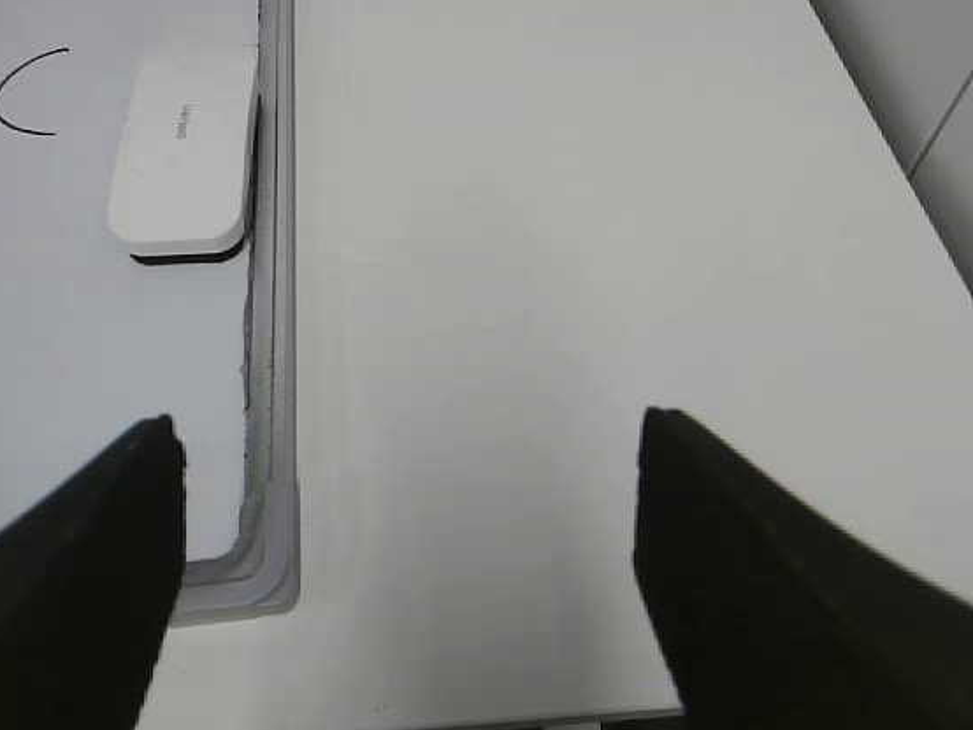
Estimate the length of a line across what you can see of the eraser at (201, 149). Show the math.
Real size ≈ 6.3 cm
Edges: (121, 145), (250, 153)
Apparent size = √((250 − 121)² + (153 − 145)²) = 129 px
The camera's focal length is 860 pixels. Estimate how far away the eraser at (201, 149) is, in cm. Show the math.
Depth = focal length × real size / apparent size = 860 × 6.3 / 129 = 42.0 cm
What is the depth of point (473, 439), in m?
0.336
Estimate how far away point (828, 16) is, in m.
0.537
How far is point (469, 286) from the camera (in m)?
0.381
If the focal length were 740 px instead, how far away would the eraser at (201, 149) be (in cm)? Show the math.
Depth = focal length × real size / apparent size = 740 × 6.3 / 129 = 36.1 cm
